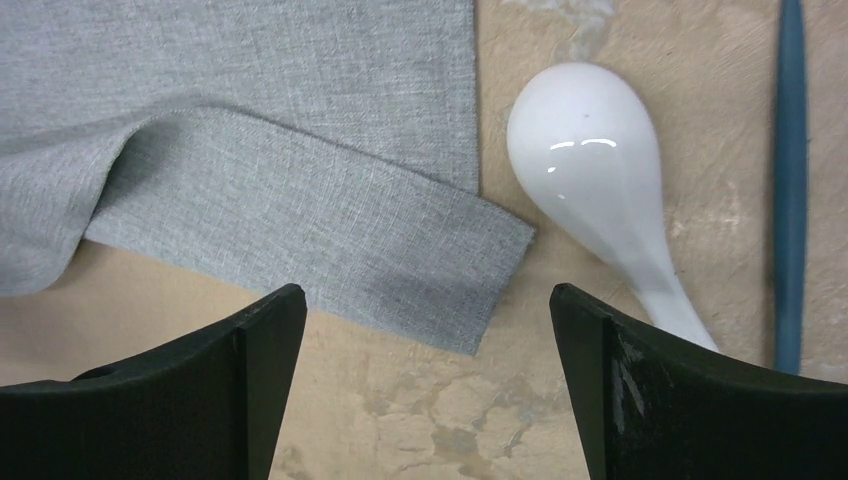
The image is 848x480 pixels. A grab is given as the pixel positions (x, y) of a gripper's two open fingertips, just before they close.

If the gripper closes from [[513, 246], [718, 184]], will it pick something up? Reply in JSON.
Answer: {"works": true}

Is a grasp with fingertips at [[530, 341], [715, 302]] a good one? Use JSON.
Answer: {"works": false, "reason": "slips"}

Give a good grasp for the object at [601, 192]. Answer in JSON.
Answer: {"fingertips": [[531, 243], [701, 195]]}

